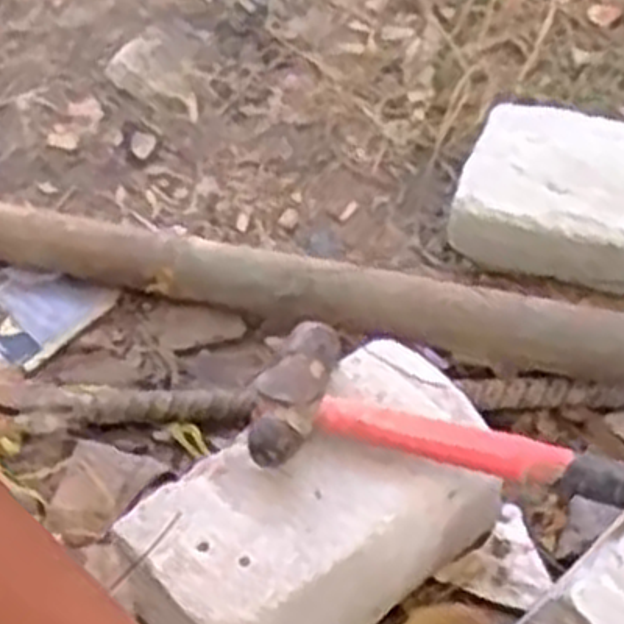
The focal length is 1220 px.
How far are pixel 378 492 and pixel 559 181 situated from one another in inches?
11.01

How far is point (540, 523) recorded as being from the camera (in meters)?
0.74

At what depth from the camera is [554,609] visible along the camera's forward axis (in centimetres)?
59.2

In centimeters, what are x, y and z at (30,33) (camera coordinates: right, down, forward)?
(-22.8, -22.5, 101.5)

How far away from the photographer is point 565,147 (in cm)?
81.6

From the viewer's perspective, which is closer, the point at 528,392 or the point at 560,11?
the point at 528,392

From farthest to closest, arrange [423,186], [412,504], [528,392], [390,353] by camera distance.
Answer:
[423,186] > [528,392] > [390,353] > [412,504]

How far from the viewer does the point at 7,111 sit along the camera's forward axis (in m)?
0.94

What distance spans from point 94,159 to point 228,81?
0.12 m

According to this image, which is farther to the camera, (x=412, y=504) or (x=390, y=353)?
(x=390, y=353)

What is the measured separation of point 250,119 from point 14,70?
20.0 cm

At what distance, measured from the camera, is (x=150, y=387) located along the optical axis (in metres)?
0.80

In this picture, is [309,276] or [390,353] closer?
[390,353]

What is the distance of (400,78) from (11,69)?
0.31 m

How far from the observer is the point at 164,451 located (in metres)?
0.76

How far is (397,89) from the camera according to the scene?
3.122 ft

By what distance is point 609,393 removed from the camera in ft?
2.52

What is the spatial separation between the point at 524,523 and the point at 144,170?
15.28 inches

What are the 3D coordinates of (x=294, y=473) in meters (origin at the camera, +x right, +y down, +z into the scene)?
(-0.009, 0.084, 0.633)

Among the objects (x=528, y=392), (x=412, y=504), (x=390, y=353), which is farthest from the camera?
(x=528, y=392)

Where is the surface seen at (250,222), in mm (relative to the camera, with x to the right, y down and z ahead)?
(-44, -64, 885)

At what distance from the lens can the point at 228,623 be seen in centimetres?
58.6
